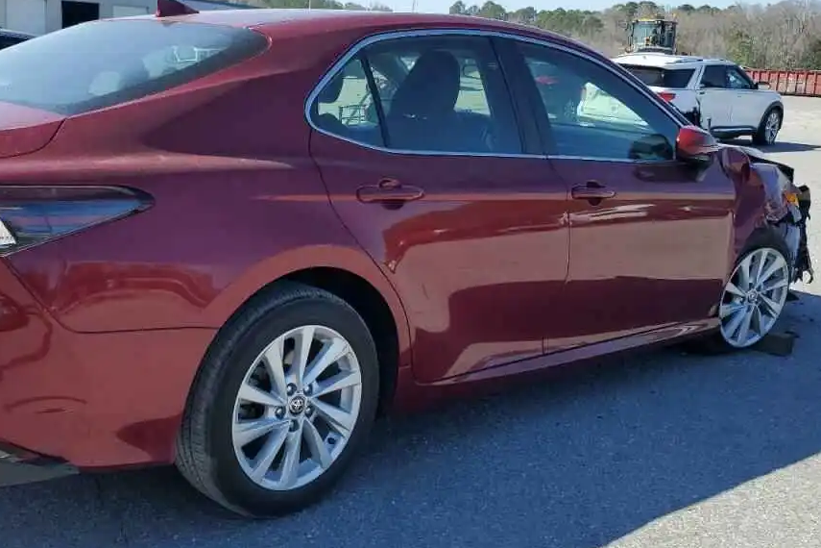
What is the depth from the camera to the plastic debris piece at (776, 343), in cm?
522.7
